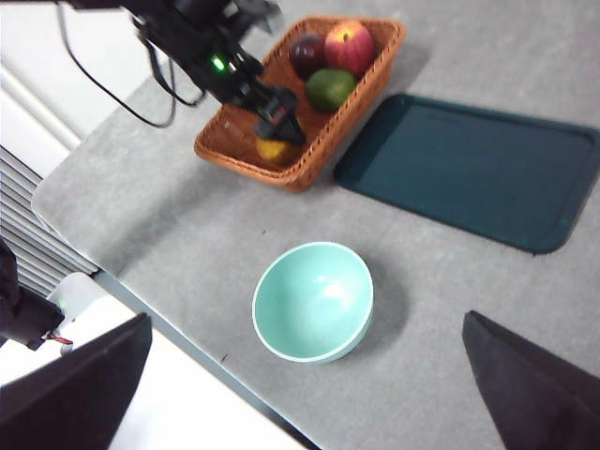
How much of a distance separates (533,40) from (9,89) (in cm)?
136.1

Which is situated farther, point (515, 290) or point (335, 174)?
point (335, 174)

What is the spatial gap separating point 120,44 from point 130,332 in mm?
1578

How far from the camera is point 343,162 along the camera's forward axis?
547mm

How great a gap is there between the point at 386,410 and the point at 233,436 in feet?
0.489

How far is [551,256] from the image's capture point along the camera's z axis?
0.399 m

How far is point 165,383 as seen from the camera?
463 mm

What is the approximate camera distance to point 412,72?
0.600 meters

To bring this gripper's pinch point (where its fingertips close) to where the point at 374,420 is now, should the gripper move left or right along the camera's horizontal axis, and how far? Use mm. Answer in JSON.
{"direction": "right", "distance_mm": 58}

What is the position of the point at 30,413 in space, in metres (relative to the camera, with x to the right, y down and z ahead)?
(-0.050, 0.035, 0.077)

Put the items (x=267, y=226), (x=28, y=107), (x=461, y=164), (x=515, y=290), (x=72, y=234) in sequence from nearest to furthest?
(x=515, y=290) < (x=461, y=164) < (x=267, y=226) < (x=72, y=234) < (x=28, y=107)

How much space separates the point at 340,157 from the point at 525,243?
246 millimetres

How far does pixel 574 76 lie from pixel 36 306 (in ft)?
2.334

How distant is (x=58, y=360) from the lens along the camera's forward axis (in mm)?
94

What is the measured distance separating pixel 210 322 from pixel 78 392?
40.9 centimetres

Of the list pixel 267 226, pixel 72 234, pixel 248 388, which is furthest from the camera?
pixel 72 234

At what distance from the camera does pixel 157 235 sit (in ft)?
1.952

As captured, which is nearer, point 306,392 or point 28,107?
point 306,392

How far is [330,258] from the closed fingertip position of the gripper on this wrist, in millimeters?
312

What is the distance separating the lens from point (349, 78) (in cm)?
55.4

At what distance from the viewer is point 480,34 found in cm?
59.6

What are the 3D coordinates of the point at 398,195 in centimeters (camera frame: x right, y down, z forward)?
(10.6, -3.3, 48.9)

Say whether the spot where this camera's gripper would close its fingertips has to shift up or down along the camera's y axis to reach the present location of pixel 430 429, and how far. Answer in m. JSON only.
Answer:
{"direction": "down", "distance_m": 0.142}

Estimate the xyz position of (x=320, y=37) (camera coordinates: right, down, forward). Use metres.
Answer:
(0.018, -0.264, 0.603)

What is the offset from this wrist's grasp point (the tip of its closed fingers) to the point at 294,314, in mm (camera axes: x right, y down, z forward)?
(-14, 65, 319)

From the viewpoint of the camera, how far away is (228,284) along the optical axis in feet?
1.667

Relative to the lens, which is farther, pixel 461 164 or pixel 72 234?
pixel 72 234
